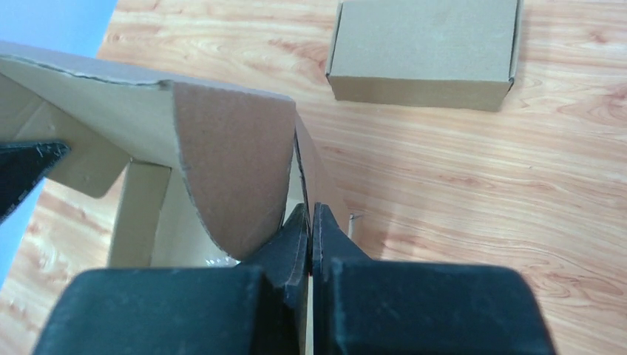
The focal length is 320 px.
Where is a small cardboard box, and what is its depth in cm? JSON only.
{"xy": [425, 52], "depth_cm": 31.4}
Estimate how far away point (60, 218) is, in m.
0.498
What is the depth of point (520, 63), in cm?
33.3
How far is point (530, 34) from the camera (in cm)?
33.5
